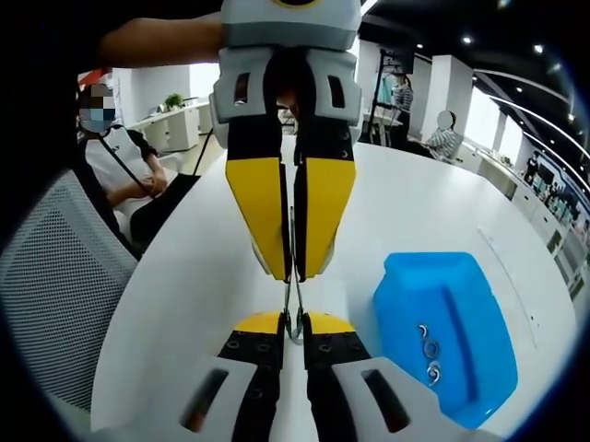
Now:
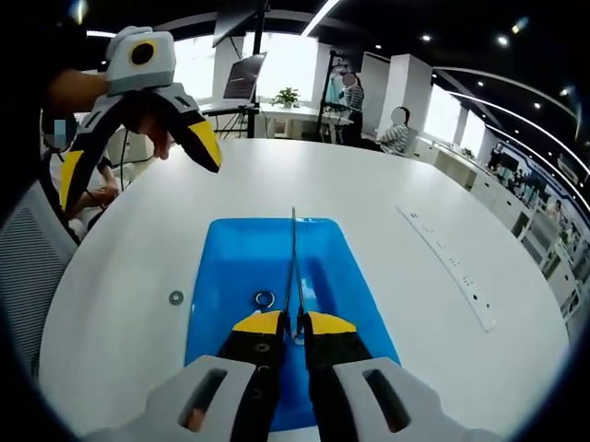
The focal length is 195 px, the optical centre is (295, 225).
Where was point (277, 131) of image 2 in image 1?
hidden
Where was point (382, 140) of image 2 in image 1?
[430, 144]
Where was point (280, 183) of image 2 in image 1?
[384, 197]
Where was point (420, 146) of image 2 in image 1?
[462, 152]
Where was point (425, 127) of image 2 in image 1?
[465, 131]
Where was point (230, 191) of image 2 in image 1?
hidden
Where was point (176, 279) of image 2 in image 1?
hidden
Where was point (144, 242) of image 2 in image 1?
[255, 266]
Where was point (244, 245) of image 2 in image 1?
[404, 278]
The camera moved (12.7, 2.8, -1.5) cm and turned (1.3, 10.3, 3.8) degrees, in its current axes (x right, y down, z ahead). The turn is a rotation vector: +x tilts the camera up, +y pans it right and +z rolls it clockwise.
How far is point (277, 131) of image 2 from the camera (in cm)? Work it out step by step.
Match in image 1: hidden, so can't triangulate
Depth: about 328.5 cm
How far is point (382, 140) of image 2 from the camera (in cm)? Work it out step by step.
Match in image 1: (430, 144)
Lens distortion: too large to triangulate
Depth: about 187.9 cm
